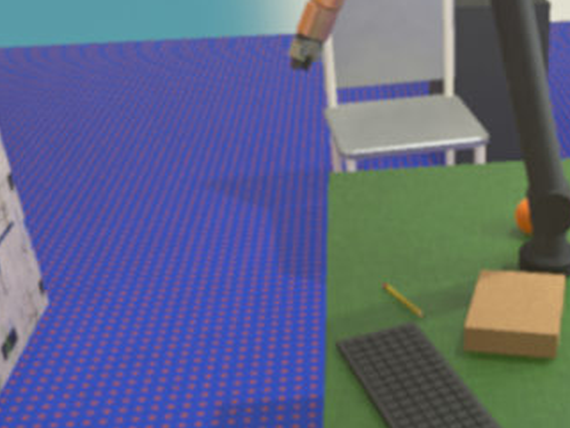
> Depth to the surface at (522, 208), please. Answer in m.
1.57
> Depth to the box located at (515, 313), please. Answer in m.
1.28
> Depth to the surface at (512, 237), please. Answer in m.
1.59
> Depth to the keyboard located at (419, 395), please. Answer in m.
1.17
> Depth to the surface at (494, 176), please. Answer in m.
1.85
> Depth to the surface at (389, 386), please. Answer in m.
1.20
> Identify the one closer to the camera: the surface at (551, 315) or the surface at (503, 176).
surface at (551, 315)
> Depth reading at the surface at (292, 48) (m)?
1.36
